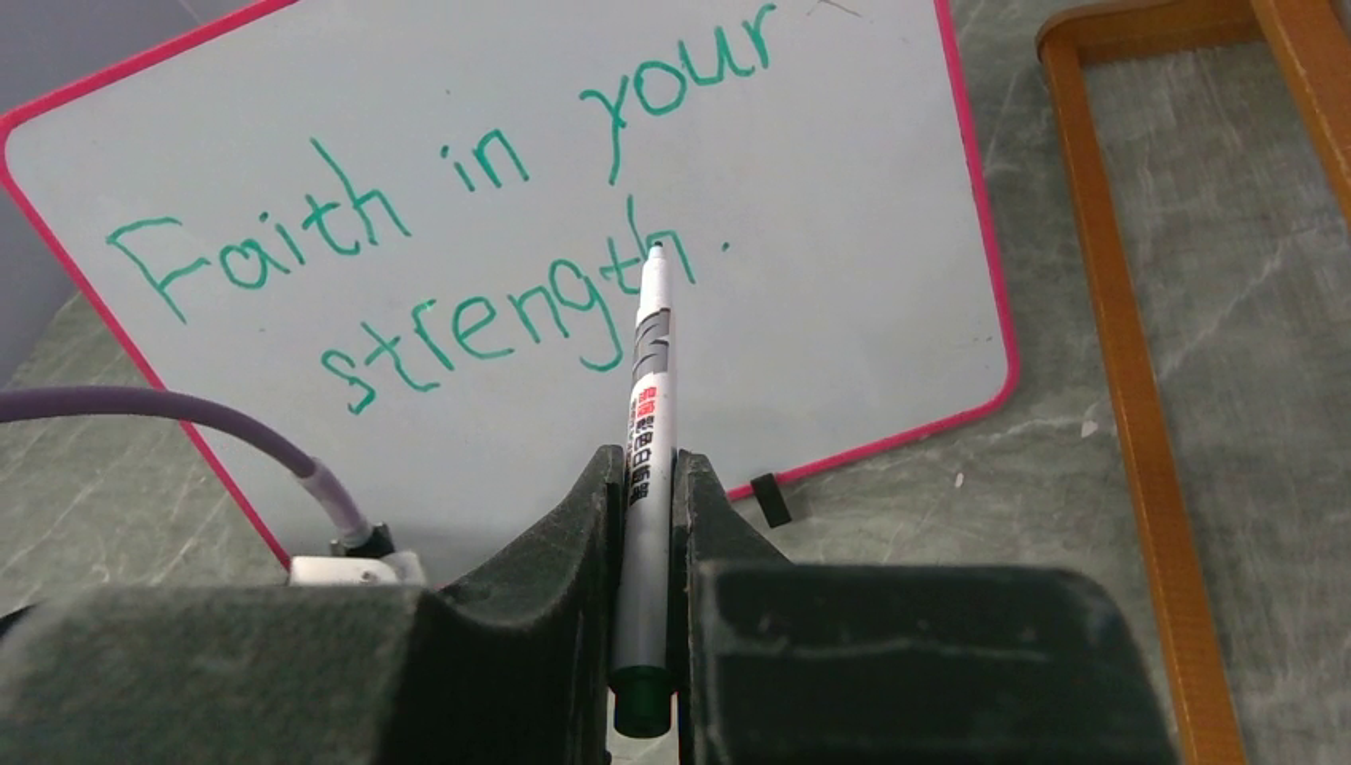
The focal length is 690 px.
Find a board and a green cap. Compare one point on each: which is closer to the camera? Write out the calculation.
Board: at (349, 198), depth ≈ 31.5 cm
Green cap: at (639, 684), depth ≈ 9.9 cm
Compare the depths: 9.9 < 31.5
Closer: green cap
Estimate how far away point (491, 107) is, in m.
0.302
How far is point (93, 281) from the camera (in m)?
0.327
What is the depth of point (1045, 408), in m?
0.385
